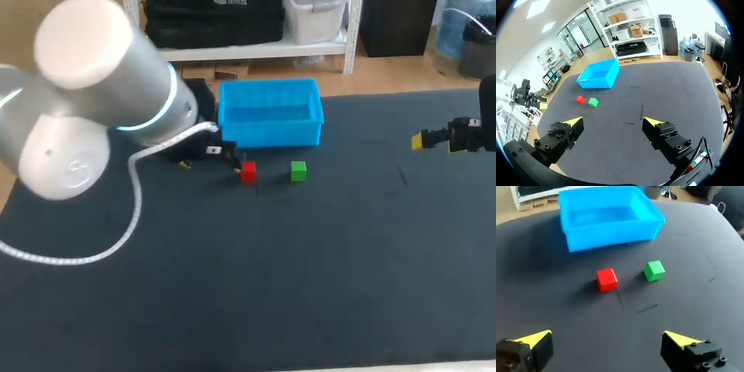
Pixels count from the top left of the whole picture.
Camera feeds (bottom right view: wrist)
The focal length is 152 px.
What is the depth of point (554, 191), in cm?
149.4
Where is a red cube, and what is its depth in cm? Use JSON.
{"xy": [606, 279], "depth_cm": 26.9}
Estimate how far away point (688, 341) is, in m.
0.074
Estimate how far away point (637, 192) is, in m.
0.385
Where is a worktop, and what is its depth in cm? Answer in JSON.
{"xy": [513, 290], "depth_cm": 26.6}
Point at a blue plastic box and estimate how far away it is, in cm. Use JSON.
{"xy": [610, 234], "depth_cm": 31.2}
